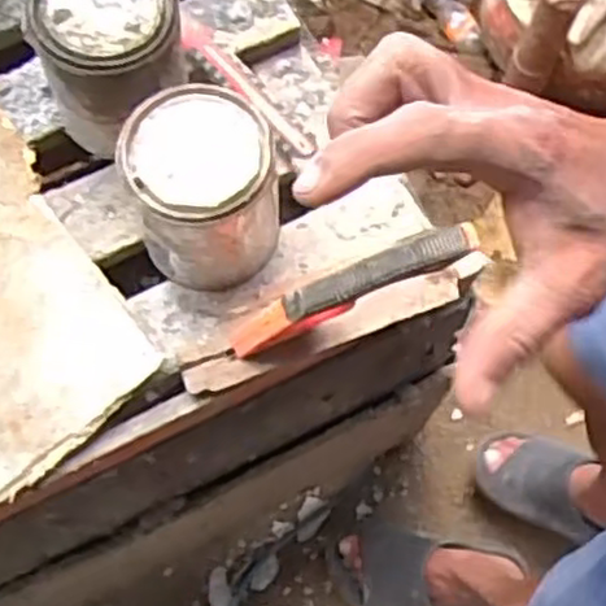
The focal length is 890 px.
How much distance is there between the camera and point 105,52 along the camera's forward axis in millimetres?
629

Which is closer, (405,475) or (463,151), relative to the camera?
(463,151)

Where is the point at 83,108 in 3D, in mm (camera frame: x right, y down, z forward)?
(-166, -147, 674)

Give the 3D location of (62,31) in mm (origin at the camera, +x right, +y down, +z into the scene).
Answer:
(-170, -192, 631)

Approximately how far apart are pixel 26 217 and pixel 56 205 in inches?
1.14

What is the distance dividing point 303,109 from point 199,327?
0.209 m

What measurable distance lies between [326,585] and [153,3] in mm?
839

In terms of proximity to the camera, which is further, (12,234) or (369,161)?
(12,234)

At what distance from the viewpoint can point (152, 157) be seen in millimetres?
599

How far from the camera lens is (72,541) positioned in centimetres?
84.4

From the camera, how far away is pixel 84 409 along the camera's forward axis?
2.147 feet

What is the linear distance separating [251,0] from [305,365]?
33.7 cm

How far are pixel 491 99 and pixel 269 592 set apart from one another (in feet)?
3.314

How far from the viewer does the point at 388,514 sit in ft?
4.046

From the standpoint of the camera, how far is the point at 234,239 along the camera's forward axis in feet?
2.047

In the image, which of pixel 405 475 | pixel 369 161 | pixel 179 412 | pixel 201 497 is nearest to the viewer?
pixel 369 161

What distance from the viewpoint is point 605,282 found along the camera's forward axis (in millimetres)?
330

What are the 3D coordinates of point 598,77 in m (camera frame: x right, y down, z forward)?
(0.436, -0.333, 1.299)

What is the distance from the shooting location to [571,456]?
3.682 ft

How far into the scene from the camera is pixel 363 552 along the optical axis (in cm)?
118.3

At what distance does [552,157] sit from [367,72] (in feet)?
0.241

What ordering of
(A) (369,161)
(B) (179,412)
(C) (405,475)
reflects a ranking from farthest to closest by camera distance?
1. (C) (405,475)
2. (B) (179,412)
3. (A) (369,161)
